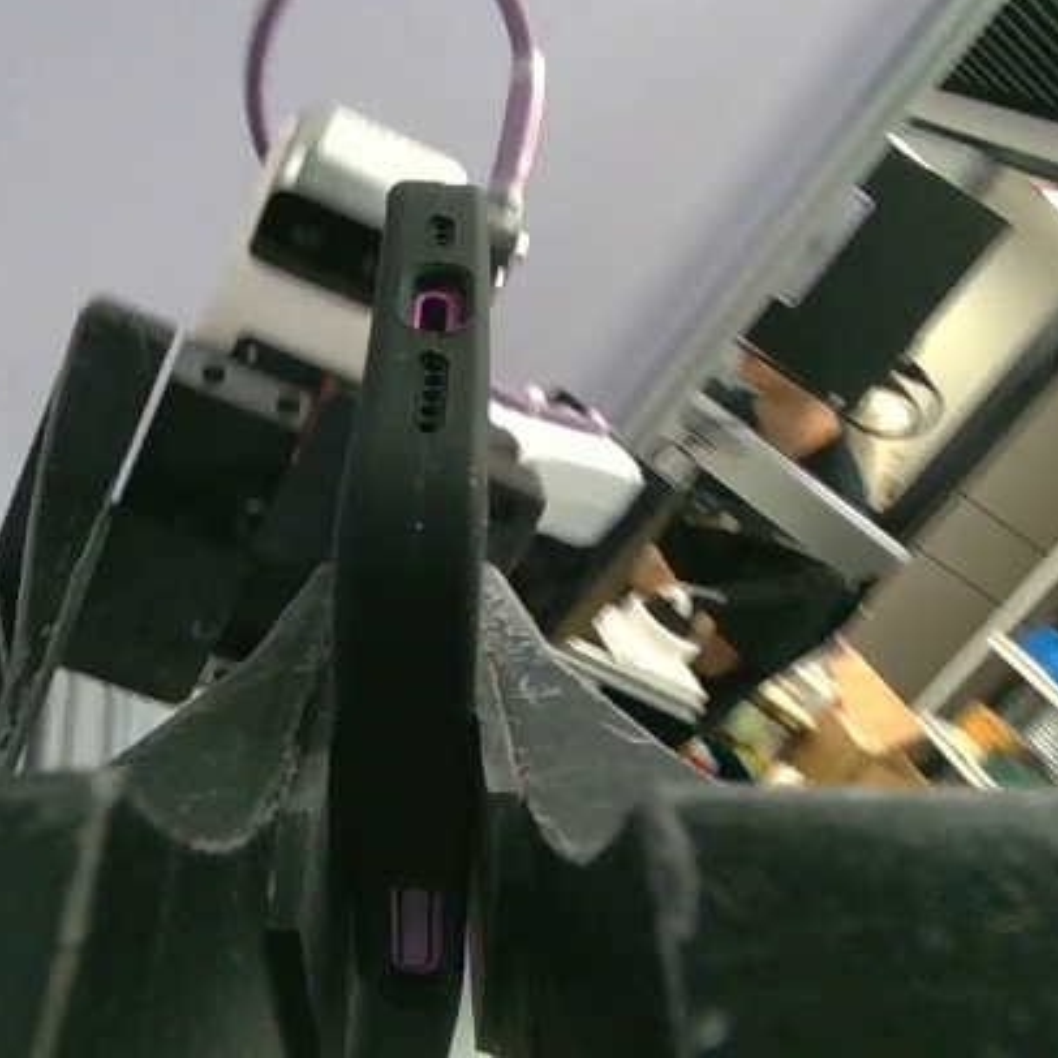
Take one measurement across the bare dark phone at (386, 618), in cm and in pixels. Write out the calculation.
Physical size ≈ 1.2 cm
Edge pixels: (335, 617), (478, 621)
Apparent size = √((478 − 335)² + (621 − 617)²) = 143 px
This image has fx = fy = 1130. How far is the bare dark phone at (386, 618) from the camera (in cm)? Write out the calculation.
Depth = focal length × physical size ÷ apparent size = 1130 × 1.2 ÷ 143 = 9.5 cm
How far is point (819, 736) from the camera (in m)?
3.035
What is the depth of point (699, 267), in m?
0.870
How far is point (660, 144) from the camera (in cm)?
81.8
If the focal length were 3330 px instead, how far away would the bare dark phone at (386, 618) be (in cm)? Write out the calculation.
Depth = focal length × physical size ÷ apparent size = 3330 × 1.2 ÷ 143 = 27.9 cm
